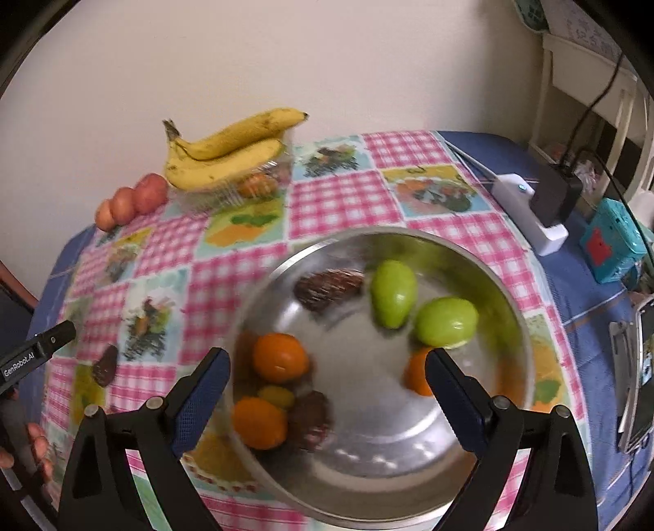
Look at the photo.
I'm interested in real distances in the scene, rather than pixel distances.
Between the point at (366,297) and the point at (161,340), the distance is 9.0 inches.
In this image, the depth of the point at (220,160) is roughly 11.8 inches.
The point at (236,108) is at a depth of 13.5 inches.
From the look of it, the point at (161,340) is 9.2 inches from the camera.
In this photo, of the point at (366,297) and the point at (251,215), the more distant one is the point at (251,215).
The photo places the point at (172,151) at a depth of 11.2 inches.
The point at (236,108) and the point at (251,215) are 9.0 inches apart.
